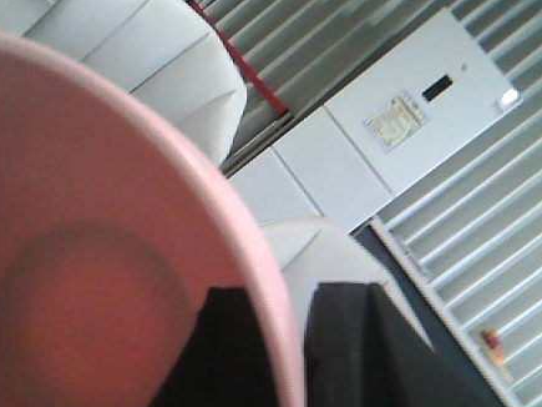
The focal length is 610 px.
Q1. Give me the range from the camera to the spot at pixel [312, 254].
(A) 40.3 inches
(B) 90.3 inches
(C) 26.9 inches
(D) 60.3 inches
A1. A

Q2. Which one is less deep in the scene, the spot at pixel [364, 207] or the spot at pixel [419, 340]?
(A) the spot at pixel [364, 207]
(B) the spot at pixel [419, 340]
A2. B

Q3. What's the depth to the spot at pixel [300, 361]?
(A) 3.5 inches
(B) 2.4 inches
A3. A

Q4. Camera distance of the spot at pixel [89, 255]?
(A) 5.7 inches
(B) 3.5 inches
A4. A

